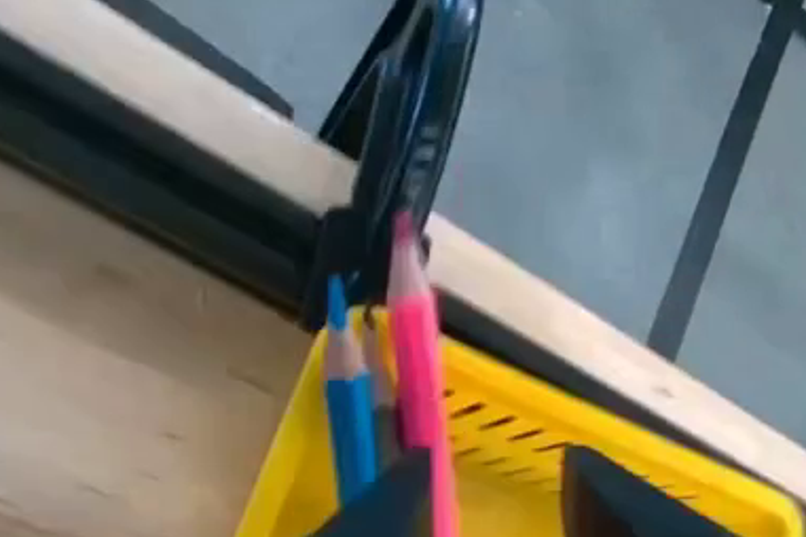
Making a two-panel strip of the blue pen at <350, 406> and the black frame rail at <51, 176> arranged as they are in the photo, which panel goes on the right, the black frame rail at <51, 176> or the blue pen at <350, 406>? the blue pen
If you guide a person sharing the camera's view toward the black frame rail at <51, 176> by clock directions, with 12 straight ahead, is it closer to 3 o'clock or 9 o'clock? 9 o'clock
